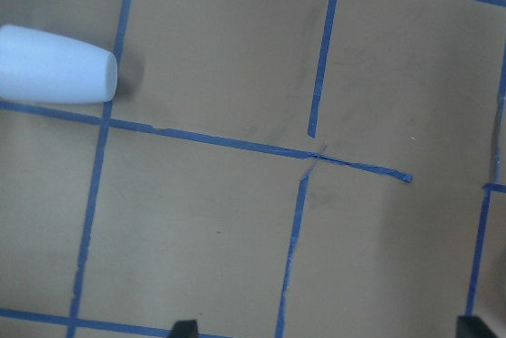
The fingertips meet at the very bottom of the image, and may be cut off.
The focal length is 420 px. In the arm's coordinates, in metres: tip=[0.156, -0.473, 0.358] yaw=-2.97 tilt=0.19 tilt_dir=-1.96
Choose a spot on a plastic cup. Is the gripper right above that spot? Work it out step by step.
Plastic cup: at (45, 66)
Going straight down, the gripper lands at: (275, 240)
Gap right in the picture ≈ -0.235 m
Gap up in the picture ≈ 0.189 m
Picture right, in the arm's axes = (cos(yaw), sin(yaw)) = (cos(-2.97), sin(-2.97)) = (-0.985, -0.171)
Picture up, in the arm's axes = (-sin(yaw), cos(yaw)) = (0.171, -0.985)
Move = gap right × picture right + gap up × picture up = -0.235 × (-0.985, -0.171) + 0.189 × (0.171, -0.985) = (0.264, -0.146) m
New position = tip + move = (0.156, -0.473) + (0.264, -0.146) = (0.420, -0.619) m
Distance to move = √(0.264² + (-0.146)²) = 0.302 m
Lined up (within 0.02 m)? 0.302 ≥ 0.02, so no
